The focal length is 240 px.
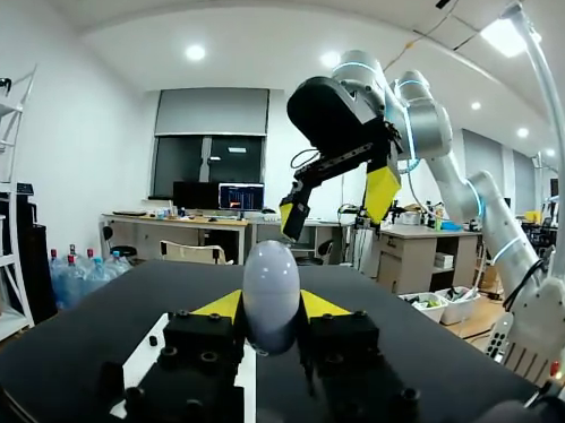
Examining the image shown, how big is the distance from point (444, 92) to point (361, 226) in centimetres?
204.3

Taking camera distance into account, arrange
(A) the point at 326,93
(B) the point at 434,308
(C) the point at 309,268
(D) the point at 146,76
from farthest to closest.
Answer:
(D) the point at 146,76, (B) the point at 434,308, (C) the point at 309,268, (A) the point at 326,93

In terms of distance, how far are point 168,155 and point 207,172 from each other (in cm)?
63.7

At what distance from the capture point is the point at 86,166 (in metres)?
1.793

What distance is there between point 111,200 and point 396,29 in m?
3.453

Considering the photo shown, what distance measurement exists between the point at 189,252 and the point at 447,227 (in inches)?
90.17

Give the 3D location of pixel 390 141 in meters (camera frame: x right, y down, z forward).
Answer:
(0.096, -0.060, 0.189)

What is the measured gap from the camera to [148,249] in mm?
2720

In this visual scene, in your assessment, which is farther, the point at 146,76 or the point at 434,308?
the point at 146,76

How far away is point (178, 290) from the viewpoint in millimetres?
475

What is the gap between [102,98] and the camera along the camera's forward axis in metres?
1.845

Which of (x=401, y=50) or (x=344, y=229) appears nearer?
(x=401, y=50)

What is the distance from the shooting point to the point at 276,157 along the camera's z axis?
299.4 cm

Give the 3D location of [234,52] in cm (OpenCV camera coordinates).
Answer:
(-46.6, -161.6, 200.0)

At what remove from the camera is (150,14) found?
47.12 inches

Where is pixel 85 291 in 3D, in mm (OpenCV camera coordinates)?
(-1371, 584, 1180)

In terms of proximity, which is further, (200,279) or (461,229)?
(461,229)

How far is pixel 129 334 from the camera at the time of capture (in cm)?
26.7

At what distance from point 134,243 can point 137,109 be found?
1.869 meters

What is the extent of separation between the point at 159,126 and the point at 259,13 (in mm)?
2158

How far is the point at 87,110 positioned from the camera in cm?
165.0

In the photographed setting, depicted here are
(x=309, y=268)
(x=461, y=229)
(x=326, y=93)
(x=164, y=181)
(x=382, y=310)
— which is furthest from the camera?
(x=164, y=181)

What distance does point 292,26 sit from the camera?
1.585 m
